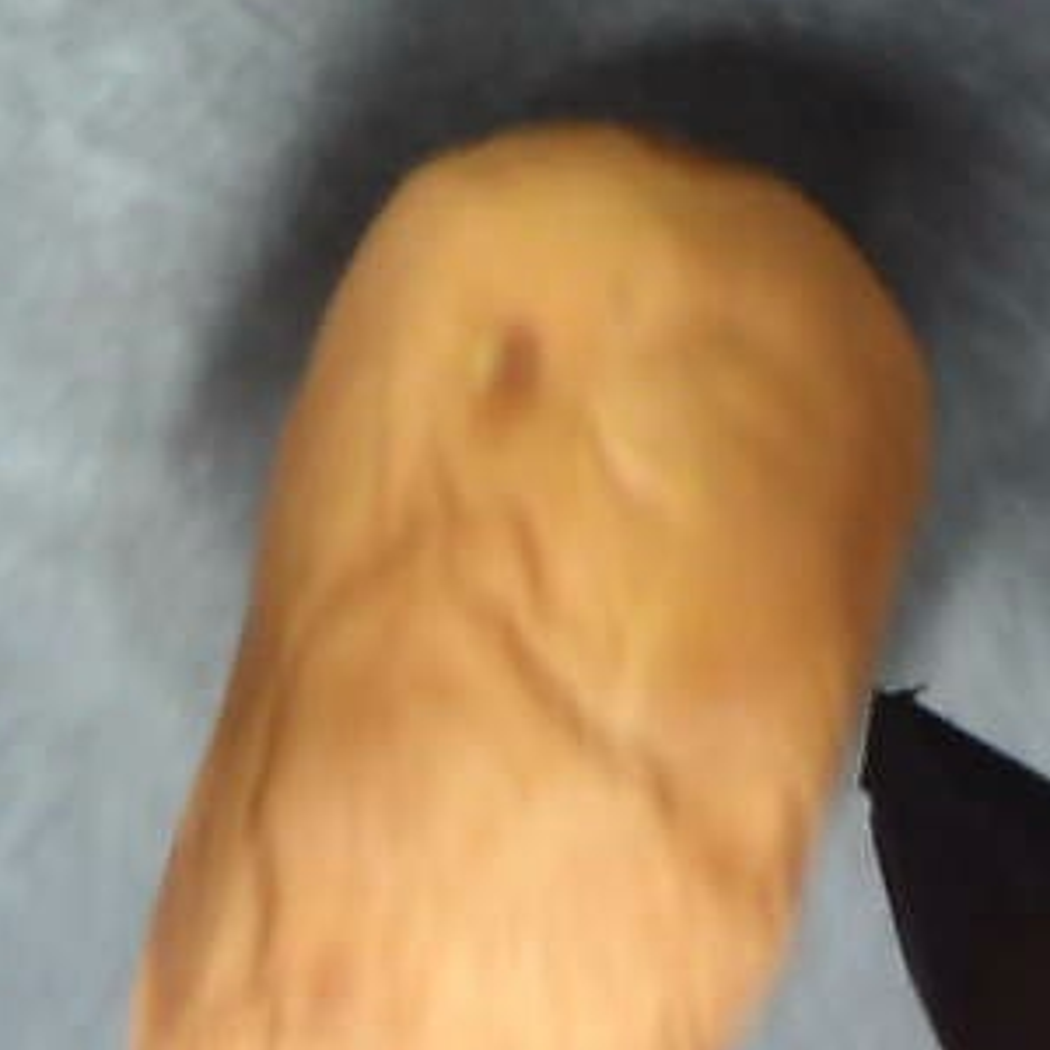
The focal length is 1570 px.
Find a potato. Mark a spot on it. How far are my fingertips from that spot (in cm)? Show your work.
Where the fingertips would meet: pixel (338, 755), depth ≈ 12.3 cm
Potato: pixel (561, 663), depth ≈ 10.6 cm
Ahead = object depth - fingertip depth = 10.6 - 12.3 = -1.7 cm
Right of the fingertips ≈ 1.5 cm
Down from the fingertips ≈ -1.0 cm
Distance = √(ahead² + right² + down²) = √((-1.7)² + 1.5² + (-1.0)²) = 2.5 cm
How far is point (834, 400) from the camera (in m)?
0.110
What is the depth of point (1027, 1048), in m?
0.099
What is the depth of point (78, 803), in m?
0.175
